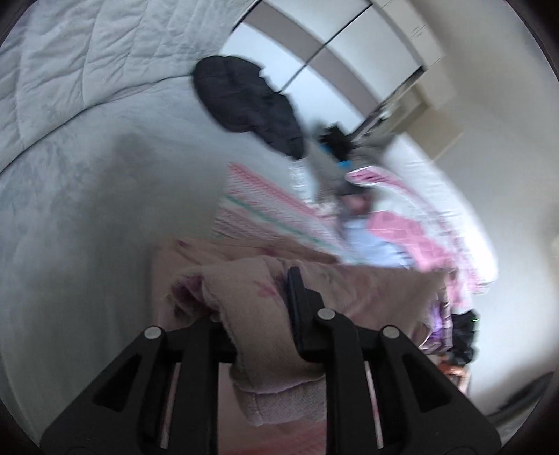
**From where this photo was taken, how far away is the grey bed at (87, 210)?**
The camera is 21.3 centimetres from the grey bed at (87, 210).

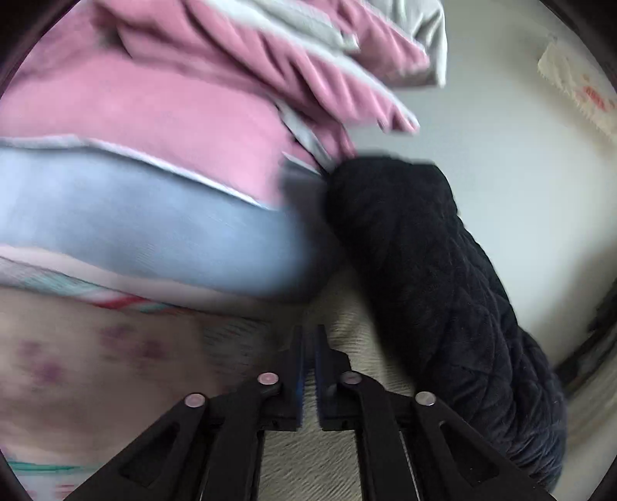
**From where this photo was taken, how far away is the point at (357, 384)?**
The camera is 7.3 centimetres from the point at (357, 384).

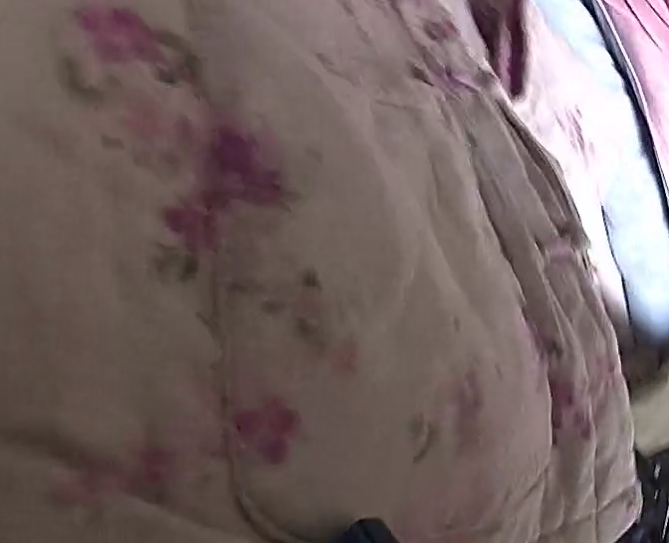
**From where this photo was taken, how far away is the point at (55, 469)?**
The camera is 7.8 centimetres from the point at (55, 469).

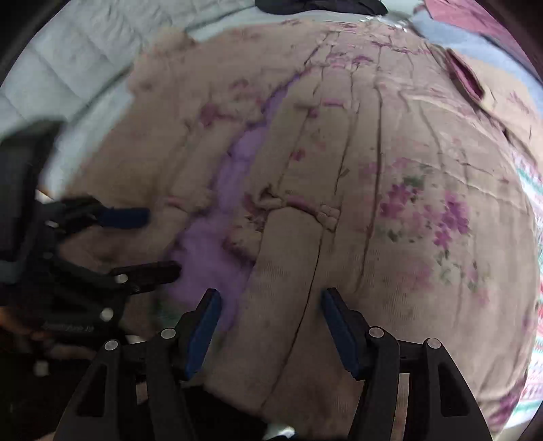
**From where this photo was taken, how far away is the point at (101, 282)?**
The camera is 8.5 centimetres from the point at (101, 282).

